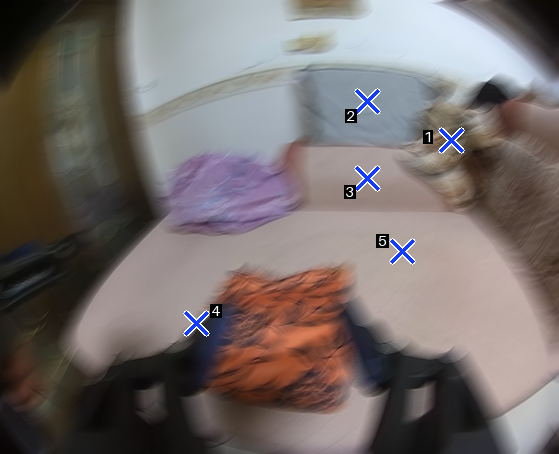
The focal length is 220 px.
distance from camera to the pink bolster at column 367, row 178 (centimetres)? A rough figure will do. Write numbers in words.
seventy-one centimetres
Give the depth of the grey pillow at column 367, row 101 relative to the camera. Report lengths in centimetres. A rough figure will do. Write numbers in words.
sixty-nine centimetres
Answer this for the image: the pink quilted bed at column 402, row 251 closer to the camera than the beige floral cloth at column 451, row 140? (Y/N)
Y
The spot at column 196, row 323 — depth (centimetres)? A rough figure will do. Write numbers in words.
thirty-nine centimetres
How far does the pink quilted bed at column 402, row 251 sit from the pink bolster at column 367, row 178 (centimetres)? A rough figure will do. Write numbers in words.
thirty-three centimetres
